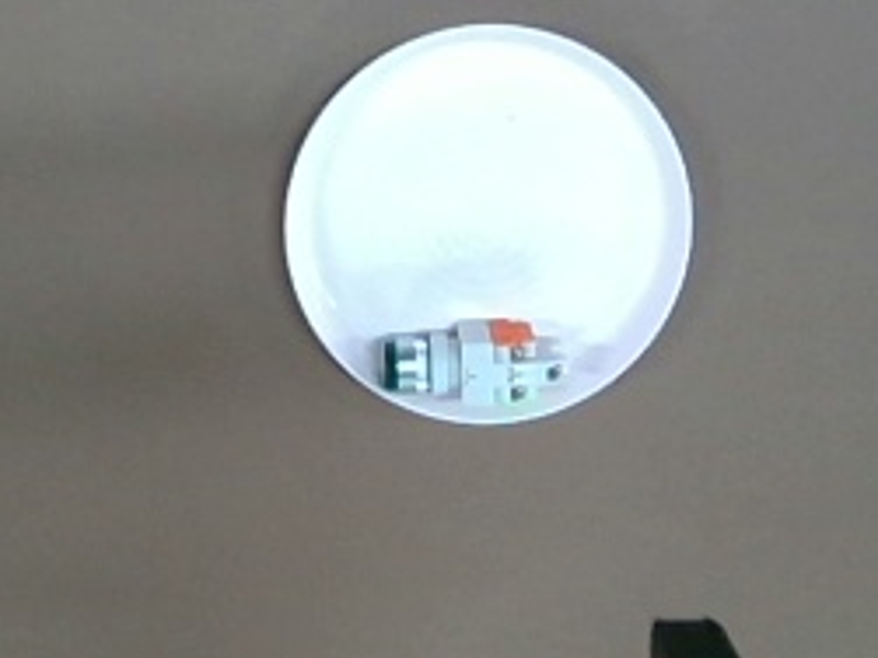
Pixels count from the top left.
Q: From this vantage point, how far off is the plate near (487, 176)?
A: 24.7 inches
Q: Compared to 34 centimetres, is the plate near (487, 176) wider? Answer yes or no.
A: no
